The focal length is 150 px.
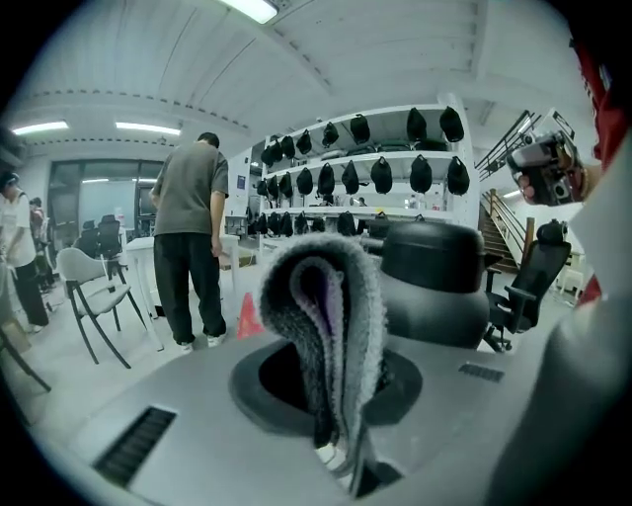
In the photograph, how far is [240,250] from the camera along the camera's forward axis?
3174mm

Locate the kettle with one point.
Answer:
[434,283]

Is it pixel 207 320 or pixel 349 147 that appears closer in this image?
pixel 207 320

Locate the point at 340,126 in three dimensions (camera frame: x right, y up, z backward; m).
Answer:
(0.202, 1.191, -1.174)

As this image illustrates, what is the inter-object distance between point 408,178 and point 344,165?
2.445ft

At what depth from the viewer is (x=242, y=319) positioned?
0.229 metres

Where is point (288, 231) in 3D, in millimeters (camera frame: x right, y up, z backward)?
(-308, 196, -1485)

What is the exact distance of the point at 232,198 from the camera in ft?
13.762

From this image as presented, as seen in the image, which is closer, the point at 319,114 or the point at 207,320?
the point at 207,320

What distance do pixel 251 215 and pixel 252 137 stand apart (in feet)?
9.210

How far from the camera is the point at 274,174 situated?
5.102ft

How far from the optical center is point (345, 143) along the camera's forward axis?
1.526 meters

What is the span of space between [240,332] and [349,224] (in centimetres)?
102.0

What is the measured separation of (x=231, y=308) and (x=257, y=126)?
3.322 m

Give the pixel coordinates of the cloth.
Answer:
[326,317]

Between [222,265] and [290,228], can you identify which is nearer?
[290,228]

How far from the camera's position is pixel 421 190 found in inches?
33.30

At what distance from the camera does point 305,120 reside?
2.063m

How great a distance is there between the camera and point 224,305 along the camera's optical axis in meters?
1.398
